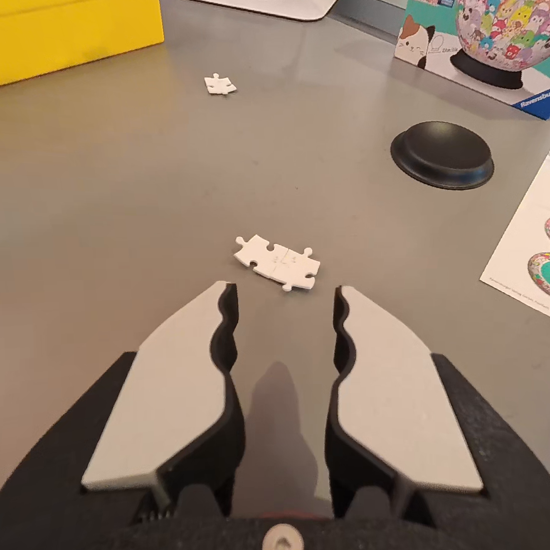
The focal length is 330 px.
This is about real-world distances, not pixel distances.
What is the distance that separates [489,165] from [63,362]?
347 millimetres

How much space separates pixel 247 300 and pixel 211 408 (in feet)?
0.455

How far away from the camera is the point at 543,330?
200mm

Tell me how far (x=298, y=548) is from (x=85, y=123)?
0.375 m

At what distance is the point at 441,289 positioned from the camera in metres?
0.220

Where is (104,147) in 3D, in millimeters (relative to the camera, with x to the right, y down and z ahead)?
(-144, -104, 307)

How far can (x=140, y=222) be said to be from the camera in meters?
0.252

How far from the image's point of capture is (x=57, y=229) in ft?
0.804

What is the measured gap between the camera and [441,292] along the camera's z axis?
0.715 feet

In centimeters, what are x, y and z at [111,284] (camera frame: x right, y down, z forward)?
(-10.3, 0.9, 21.6)

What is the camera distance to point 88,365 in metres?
0.181

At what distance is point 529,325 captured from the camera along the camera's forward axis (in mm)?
203

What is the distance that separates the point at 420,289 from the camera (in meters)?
0.219

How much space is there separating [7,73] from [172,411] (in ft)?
1.431

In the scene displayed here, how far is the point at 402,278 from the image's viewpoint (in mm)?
225

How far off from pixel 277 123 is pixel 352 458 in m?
0.330

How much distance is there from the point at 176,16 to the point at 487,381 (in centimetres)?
56.2

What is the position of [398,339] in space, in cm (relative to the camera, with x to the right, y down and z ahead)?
(3.6, 1.9, 9.4)
